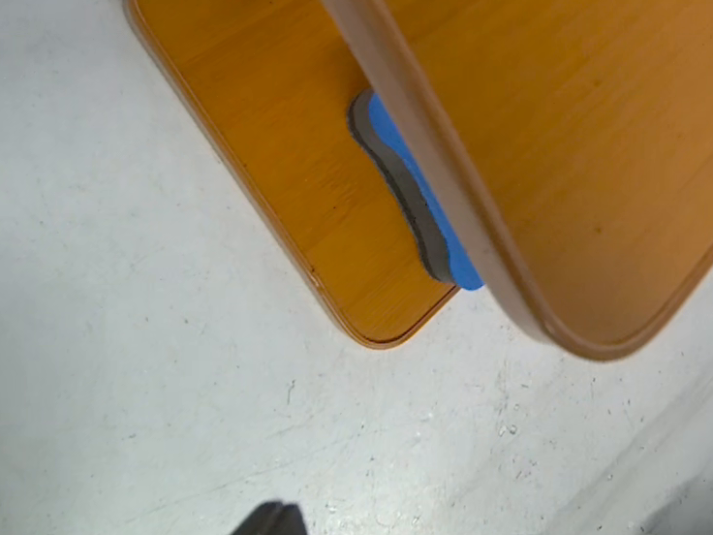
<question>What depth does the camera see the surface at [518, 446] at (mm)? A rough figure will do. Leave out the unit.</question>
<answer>270</answer>
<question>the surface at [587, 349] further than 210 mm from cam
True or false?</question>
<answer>False</answer>
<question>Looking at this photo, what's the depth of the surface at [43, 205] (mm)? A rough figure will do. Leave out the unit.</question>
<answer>197</answer>
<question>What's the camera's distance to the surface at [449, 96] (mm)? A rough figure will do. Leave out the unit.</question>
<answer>78</answer>
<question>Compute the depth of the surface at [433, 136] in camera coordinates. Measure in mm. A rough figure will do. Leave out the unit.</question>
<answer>79</answer>
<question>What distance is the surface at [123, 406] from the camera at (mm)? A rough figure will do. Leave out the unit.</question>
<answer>213</answer>
